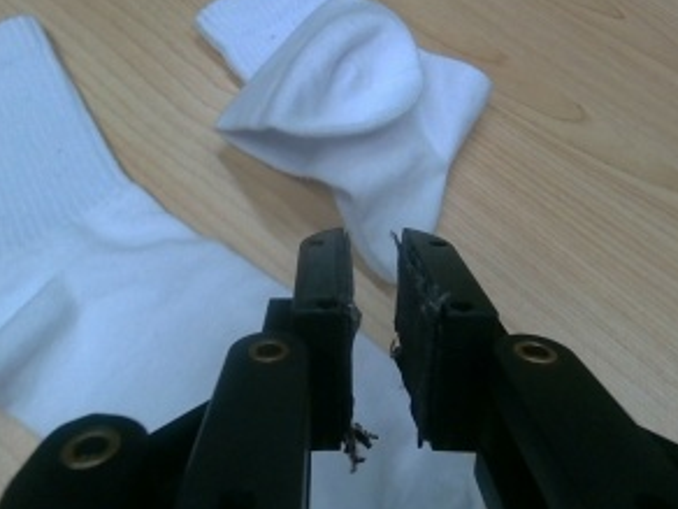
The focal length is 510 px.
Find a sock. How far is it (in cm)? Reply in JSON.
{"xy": [354, 108], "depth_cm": 17.1}
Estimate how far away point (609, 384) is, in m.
0.167
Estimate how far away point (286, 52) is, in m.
0.183
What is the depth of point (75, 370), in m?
0.159
